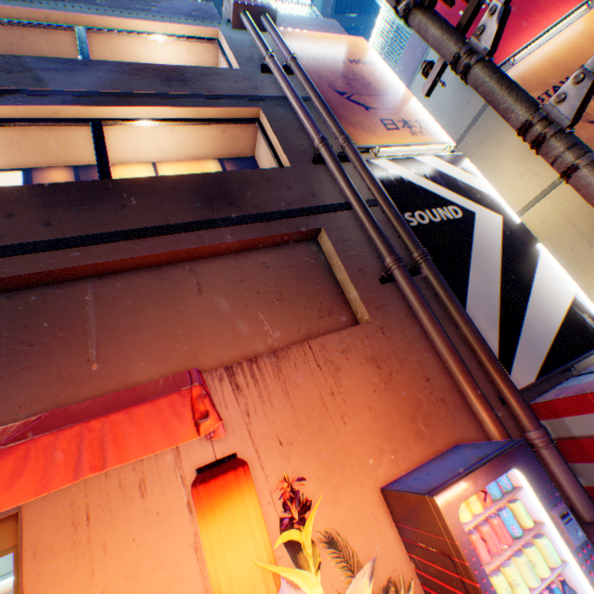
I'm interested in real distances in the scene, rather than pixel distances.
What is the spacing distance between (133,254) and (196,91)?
3809 mm

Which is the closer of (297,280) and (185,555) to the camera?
(185,555)

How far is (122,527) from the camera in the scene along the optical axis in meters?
2.43

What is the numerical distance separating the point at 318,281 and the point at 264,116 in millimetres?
3545

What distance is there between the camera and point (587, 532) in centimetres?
287

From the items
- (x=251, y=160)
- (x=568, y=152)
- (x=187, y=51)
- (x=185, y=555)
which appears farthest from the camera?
(x=187, y=51)

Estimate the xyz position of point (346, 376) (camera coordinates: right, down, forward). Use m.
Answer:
(0.59, 0.94, 3.50)

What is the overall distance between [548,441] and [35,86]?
849 cm

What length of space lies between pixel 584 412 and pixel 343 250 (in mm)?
3357

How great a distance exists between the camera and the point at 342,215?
4809 millimetres

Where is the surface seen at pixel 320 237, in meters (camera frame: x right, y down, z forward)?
(0.37, -0.95, 4.70)

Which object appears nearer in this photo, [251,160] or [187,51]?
[251,160]

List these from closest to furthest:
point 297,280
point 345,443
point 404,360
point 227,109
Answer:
point 345,443, point 404,360, point 297,280, point 227,109

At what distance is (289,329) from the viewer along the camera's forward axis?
393cm

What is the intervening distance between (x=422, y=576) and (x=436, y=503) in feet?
3.33

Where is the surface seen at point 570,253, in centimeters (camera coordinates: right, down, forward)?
(679, -107, 738)

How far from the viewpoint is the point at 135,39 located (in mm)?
6457

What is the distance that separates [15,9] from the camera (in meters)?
5.49

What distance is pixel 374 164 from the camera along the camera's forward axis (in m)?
5.36

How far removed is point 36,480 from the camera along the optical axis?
1.72m

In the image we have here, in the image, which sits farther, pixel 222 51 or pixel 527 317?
pixel 222 51

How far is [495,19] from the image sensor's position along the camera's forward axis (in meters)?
2.33

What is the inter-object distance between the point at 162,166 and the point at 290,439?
551 cm
